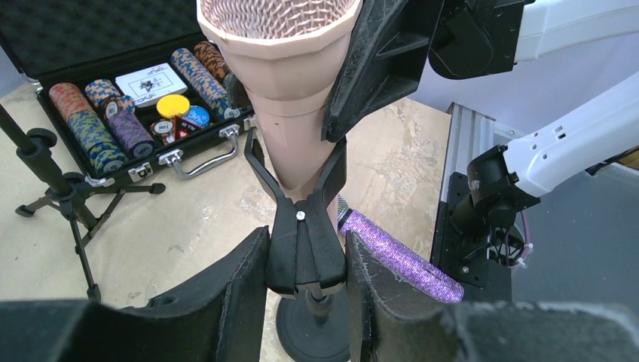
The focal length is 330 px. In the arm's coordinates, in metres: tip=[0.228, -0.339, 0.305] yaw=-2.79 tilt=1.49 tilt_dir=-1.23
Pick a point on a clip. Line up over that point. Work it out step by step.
Clip: at (304, 245)
Going straight down, the gripper lands at: (307, 236)
Error right in the image ≈ -0.003 m
Error up in the image ≈ -0.011 m
Image right, in the arm's axes = (cos(yaw), sin(yaw)) = (cos(-2.79), sin(-2.79)) = (-0.939, -0.344)
Image up, in the arm's axes = (-sin(yaw), cos(yaw)) = (0.344, -0.939)
Move = error right * image right + error up * image up = -0.003 * (-0.939, -0.344) + (-0.011) * (0.344, -0.939) = (-0.001, 0.011) m
Goal = tip + move = (0.228, -0.339) + (-0.001, 0.011) = (0.227, -0.328) m
Distance to move = sqrt((-0.001)^2 + 0.011^2) = 0.011 m
Lined up to begin with (within 0.02 m)? 0.011 < 0.02, so yes
